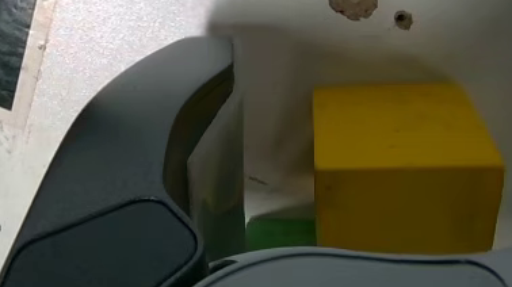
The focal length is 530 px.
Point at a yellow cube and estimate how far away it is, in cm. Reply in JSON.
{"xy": [407, 168], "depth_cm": 11.0}
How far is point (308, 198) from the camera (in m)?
0.17
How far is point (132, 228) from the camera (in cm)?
7.3
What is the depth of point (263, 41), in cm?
14.2
